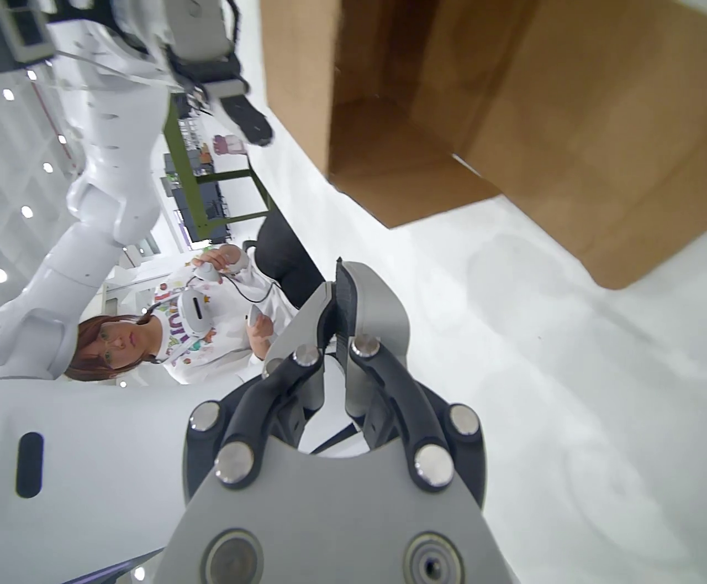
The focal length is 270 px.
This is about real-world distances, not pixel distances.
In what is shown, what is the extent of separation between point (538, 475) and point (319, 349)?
0.634 ft

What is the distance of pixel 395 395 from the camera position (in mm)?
69

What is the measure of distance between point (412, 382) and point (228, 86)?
0.681ft

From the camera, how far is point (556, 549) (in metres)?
0.16

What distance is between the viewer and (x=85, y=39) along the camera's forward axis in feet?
0.64

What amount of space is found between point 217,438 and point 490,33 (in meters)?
0.18

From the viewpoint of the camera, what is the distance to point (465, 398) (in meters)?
0.21

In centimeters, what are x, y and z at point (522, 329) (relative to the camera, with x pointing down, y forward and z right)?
(2.6, 14.3, 10.1)

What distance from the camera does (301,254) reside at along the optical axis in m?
0.70

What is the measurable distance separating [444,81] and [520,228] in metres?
0.09

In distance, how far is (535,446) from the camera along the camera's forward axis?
158 mm

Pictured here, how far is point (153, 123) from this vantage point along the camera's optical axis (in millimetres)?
299

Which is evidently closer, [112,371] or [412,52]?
[412,52]

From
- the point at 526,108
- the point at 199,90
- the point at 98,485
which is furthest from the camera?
the point at 98,485

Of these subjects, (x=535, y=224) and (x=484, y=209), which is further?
(x=484, y=209)

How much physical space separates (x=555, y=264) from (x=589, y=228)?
0.86 inches

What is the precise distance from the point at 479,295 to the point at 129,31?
310 millimetres

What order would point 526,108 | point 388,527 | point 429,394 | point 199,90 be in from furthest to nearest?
1. point 199,90
2. point 526,108
3. point 429,394
4. point 388,527

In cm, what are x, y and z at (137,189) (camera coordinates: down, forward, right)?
(-13.3, 35.7, -29.1)

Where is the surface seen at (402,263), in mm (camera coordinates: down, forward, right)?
(-17, 228, 51)

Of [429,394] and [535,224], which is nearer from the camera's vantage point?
[429,394]

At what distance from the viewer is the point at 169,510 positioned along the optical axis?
0.987ft

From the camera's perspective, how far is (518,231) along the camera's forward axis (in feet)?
0.42
